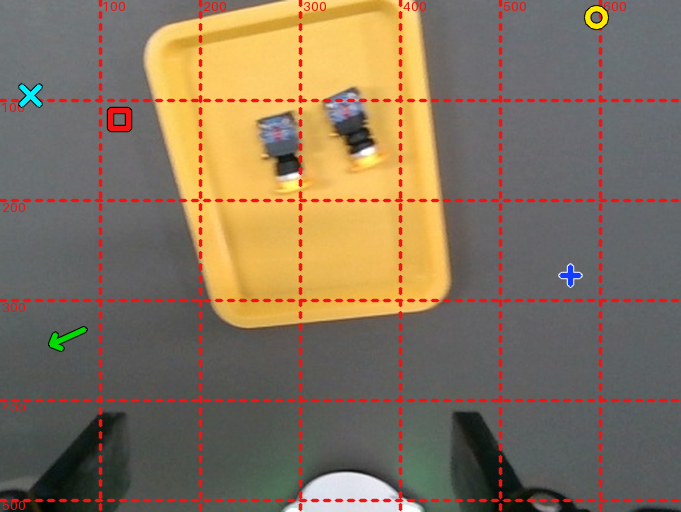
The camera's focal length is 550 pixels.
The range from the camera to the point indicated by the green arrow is seventy-one centimetres.
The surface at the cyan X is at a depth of fifty-eight centimetres.
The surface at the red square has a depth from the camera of fifty-eight centimetres.
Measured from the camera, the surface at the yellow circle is fifty centimetres away.
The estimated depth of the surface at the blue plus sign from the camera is sixty-one centimetres.
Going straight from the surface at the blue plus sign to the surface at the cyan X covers sixty-two centimetres.
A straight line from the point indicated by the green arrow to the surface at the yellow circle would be seventy-three centimetres long.
